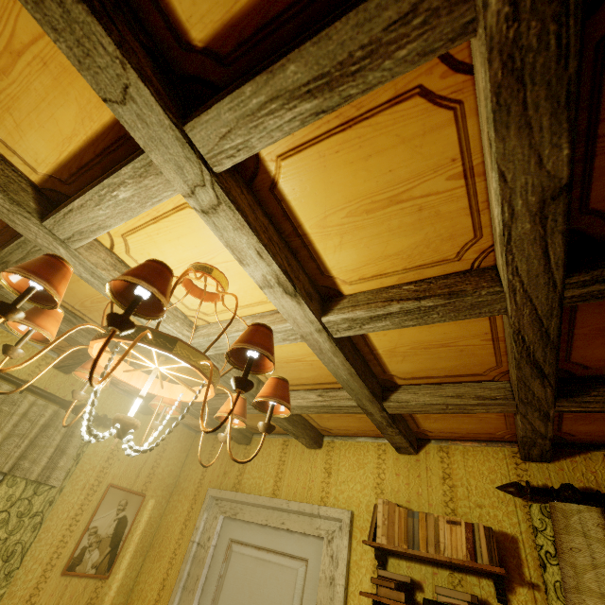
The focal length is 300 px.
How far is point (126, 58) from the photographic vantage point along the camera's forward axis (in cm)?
70

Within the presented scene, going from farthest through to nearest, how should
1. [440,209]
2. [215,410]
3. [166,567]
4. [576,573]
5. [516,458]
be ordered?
[166,567], [215,410], [516,458], [576,573], [440,209]

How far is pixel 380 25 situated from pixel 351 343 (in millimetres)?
1252

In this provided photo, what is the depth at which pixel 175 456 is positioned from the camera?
3385 millimetres

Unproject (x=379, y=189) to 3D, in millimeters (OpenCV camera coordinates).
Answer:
(241, -354, 948)

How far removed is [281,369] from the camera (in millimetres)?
2006

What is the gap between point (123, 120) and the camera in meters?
0.82

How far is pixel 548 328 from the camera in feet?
3.54

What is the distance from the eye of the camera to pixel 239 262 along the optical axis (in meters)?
1.14

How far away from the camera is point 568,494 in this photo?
1.68 metres

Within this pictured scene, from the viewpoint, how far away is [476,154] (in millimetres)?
820

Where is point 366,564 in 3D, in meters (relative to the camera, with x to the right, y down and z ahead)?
(0.44, 1.81, 2.09)

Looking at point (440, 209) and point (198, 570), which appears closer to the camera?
point (440, 209)

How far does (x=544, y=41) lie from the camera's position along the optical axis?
0.55 m

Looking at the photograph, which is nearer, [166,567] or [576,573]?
[576,573]

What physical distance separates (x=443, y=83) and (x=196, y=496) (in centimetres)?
374

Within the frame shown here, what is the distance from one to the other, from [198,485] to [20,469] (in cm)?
155

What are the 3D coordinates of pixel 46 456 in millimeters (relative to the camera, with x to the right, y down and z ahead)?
(-1942, 1166, 2297)

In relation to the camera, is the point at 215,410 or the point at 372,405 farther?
the point at 215,410

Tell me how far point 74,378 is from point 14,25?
2.67 m

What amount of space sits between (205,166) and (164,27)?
0.32 meters

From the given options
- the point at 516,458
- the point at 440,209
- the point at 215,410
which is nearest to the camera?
the point at 440,209

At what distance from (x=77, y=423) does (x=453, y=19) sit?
3.29 metres
